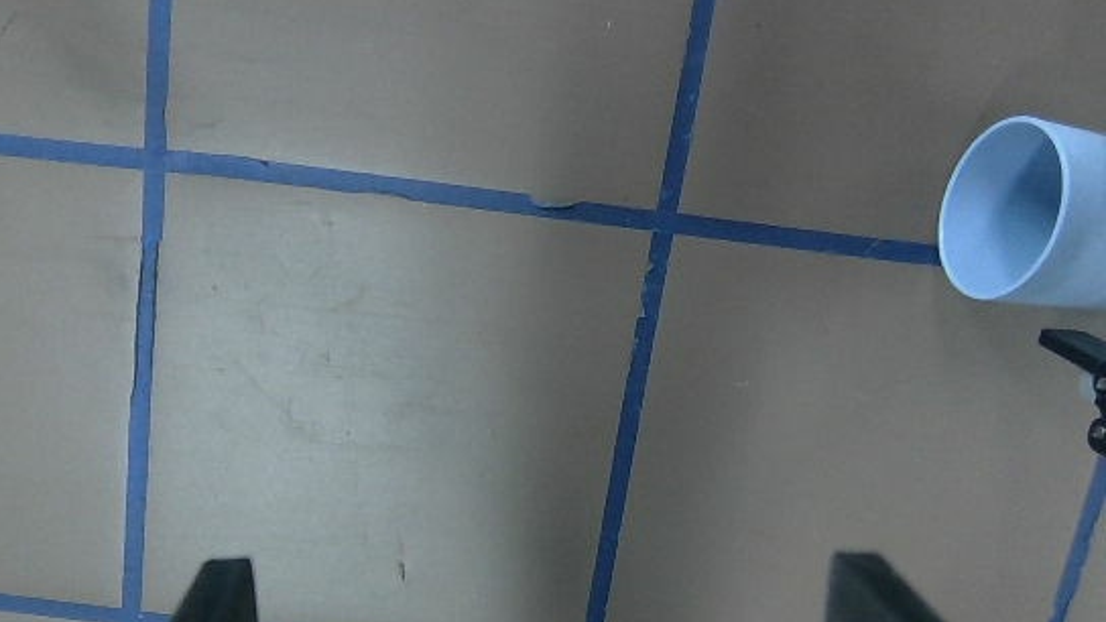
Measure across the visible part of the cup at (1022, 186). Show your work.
Actual size ≈ 7.9 cm
Endpoints: (1022, 116), (1022, 301)
Apparent size = 301 - 116 = 185 px
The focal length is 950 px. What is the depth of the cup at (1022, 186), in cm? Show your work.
Depth = focal length · actual size / apparent size = 950 · 7.9 / 185 = 40.6 cm
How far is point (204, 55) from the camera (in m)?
0.430
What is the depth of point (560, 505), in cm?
47.8
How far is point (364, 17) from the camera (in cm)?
42.5
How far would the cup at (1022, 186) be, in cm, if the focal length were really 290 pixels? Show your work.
Depth = focal length · actual size / apparent size = 290 · 7.9 / 185 = 12.4 cm
